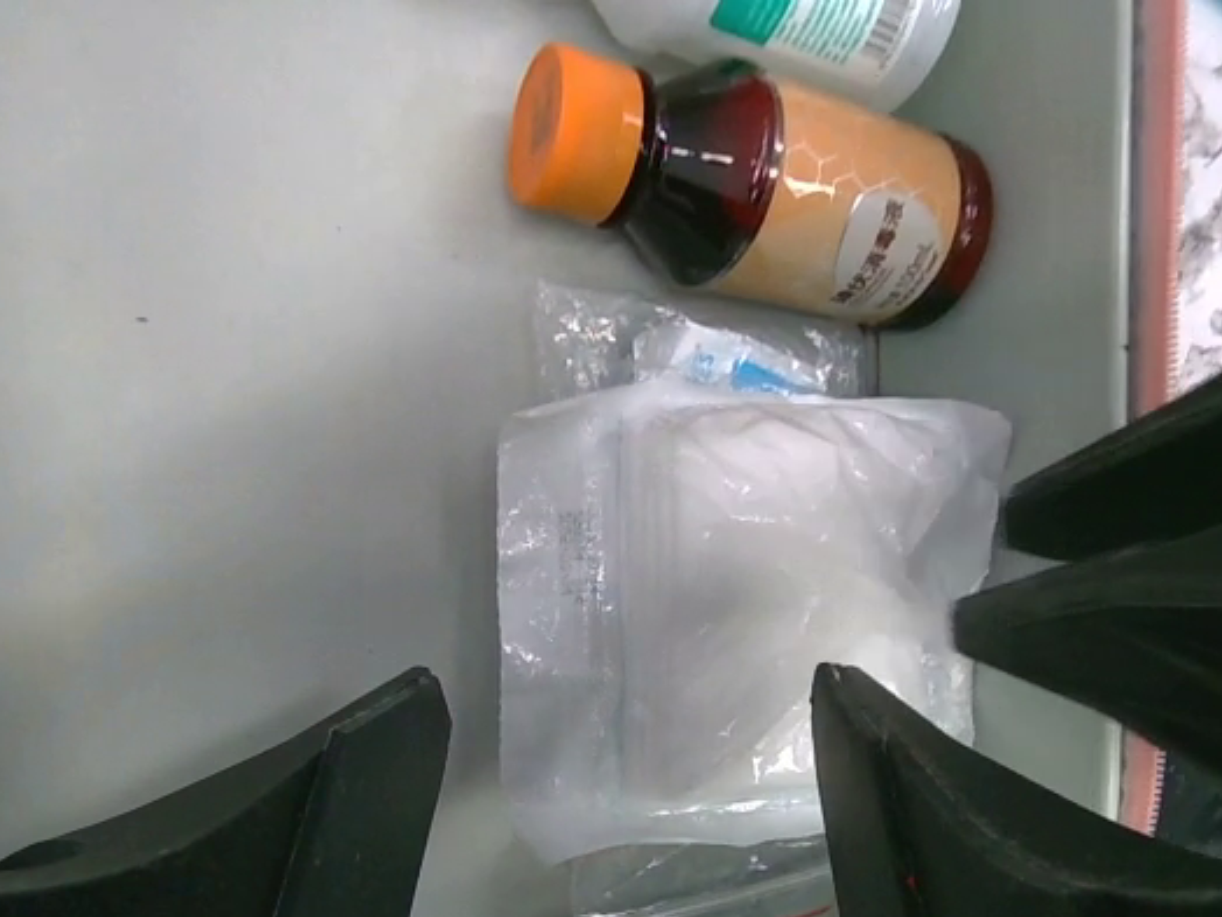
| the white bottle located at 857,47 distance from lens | 18.5 centimetres |
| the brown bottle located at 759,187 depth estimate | 17.0 centimetres |
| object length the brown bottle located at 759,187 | 10.2 centimetres |
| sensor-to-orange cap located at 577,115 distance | 15.8 centimetres |
